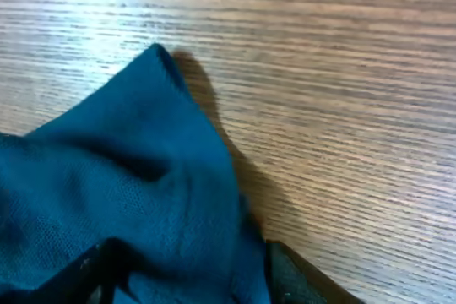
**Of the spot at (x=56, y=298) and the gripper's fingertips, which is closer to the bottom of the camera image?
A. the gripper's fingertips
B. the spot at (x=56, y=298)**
B

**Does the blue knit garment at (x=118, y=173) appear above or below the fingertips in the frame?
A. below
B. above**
B

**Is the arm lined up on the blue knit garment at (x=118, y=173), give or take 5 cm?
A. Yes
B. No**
A

